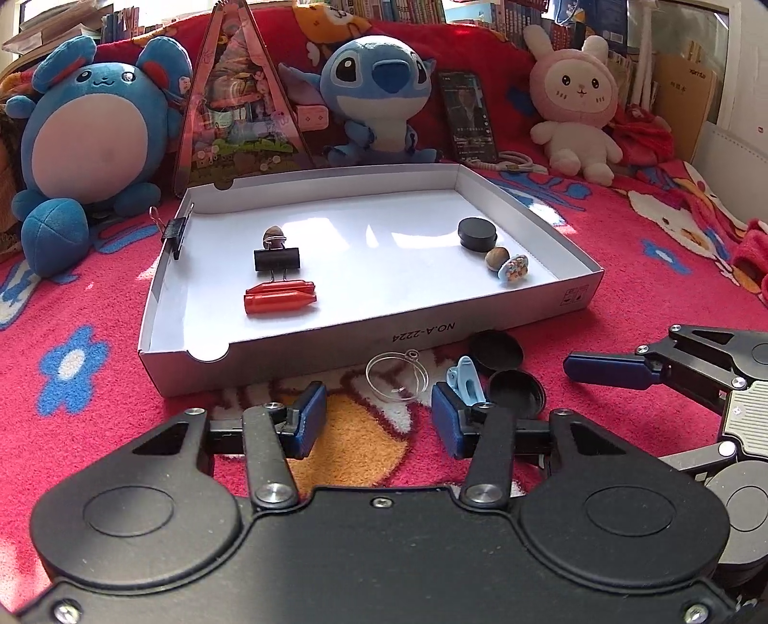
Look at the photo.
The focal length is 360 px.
Q1. With a depth crop keeping only points closer than some threshold, which of the phone or the light blue clip located at (464, 379) could be kept while the other is removed?
A1. the light blue clip

Q2. In a Cartesian frame with y pointing up over the image, would subtracting the y of the pink rabbit from the y of the black cap located at (476, 234) give a positive or negative number?
A2. negative

Q3. To tow the pink rabbit closer to the centre of the photo, which side of it should the rope be tied to, right or left?
A3. left

Q4. Stretching a string straight from the camera to each, which of the nut located at (275, 235) or the pink rabbit needs less string?
A4. the nut

Q5. Does the phone fall short of being as far from the camera as the nut located at (275, 235)?
A5. no

Q6. If the black binder clip located at (277, 259) were shoved straight toward the pink rabbit, which way would it slide in the camera's view, left or right?
A6. right

